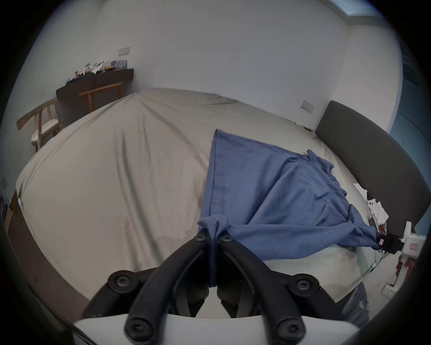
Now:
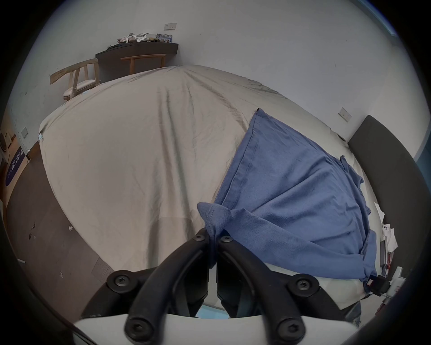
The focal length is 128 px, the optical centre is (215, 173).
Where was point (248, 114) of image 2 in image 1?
[206, 142]
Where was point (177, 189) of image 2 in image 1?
[151, 252]
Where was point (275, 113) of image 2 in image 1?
[235, 129]
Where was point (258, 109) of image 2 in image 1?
[216, 130]
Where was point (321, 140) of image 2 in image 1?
[286, 142]
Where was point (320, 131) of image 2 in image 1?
[284, 132]
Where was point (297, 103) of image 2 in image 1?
[258, 106]
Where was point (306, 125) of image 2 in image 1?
[268, 131]
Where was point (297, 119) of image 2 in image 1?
[259, 127]
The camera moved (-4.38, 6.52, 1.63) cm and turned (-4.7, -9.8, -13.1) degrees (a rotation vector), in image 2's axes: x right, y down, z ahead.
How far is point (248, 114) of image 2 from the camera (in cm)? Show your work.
Same point in image 1: (206, 142)
Lens distortion: too large to triangulate
Estimated depth ≈ 38.4 cm
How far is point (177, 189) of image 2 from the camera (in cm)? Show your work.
Same point in image 1: (151, 252)
Lens distortion: too large to triangulate
Estimated depth ≈ 16.6 cm
